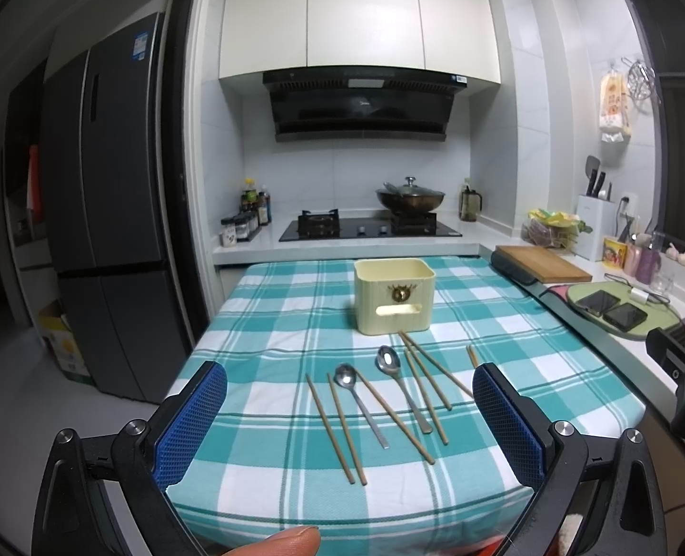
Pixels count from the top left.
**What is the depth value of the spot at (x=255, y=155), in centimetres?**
143.0 cm.

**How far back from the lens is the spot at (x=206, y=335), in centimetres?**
60.4 cm.

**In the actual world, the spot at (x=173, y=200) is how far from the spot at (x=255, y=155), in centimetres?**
69.0 cm.

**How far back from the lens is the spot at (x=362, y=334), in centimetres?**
60.9 cm.

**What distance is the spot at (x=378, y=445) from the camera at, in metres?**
0.341 m.

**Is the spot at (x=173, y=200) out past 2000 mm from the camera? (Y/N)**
N.

